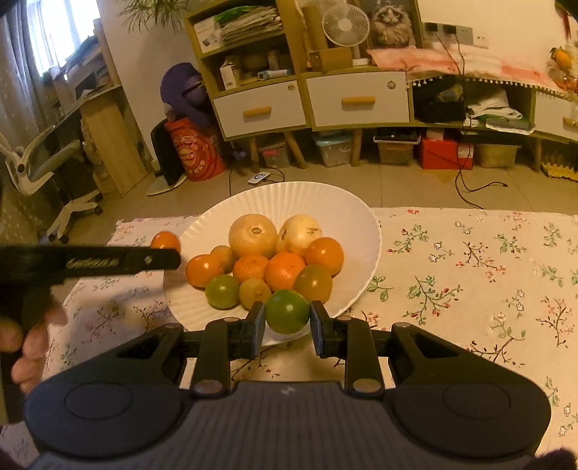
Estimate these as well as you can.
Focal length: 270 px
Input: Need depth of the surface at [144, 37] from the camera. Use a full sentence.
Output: In this image, the depth of the surface at [144, 37] is roughly 39.8 inches.
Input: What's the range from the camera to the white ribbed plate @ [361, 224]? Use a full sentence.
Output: The white ribbed plate @ [361, 224] is at a depth of 9.7 inches.
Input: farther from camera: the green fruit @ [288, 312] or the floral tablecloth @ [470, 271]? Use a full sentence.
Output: In this photo, of the green fruit @ [288, 312] and the floral tablecloth @ [470, 271], the more distant one is the floral tablecloth.
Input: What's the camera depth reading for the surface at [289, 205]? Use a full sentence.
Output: The camera is separated from the surface at [289, 205] by 12.2 inches.
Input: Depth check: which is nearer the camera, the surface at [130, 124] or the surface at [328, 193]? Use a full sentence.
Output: When the surface at [130, 124] and the surface at [328, 193] are compared by distance to the camera, the closer is the surface at [328, 193].
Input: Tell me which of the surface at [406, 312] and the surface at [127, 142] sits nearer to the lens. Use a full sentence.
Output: Looking at the surface at [406, 312] and the surface at [127, 142], what sits nearer the lens is the surface at [406, 312].
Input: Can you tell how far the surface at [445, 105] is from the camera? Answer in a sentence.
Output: The distance between the camera and the surface at [445, 105] comes out to 28.5 inches.
